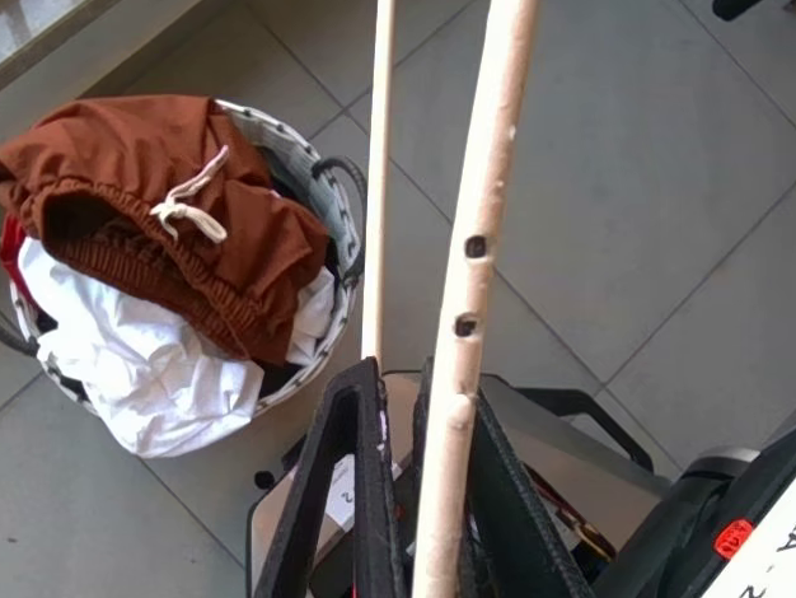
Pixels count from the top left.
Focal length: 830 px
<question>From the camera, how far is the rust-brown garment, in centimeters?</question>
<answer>73.8 cm</answer>
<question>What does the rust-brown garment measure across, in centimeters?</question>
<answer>30.7 cm</answer>
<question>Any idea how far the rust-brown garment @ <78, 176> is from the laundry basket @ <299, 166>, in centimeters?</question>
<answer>28.5 cm</answer>
